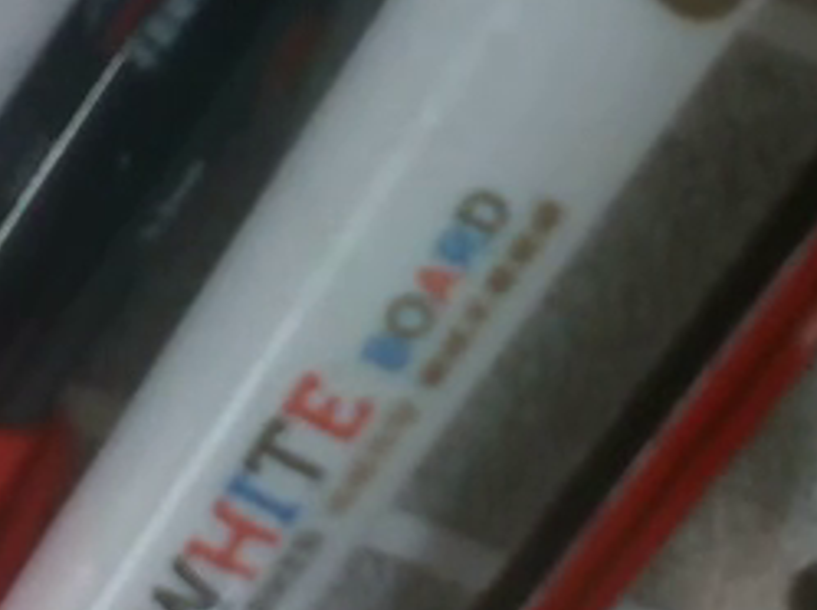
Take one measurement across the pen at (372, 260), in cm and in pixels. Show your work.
True size: about 1.5 cm
Endpoints: (271, 187), (497, 351)
Size in the image = sqrt((497 - 271)^2 + (351 - 187)^2) = 279 px
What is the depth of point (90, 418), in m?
0.12
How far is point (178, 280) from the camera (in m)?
0.12
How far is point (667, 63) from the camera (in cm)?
10.0
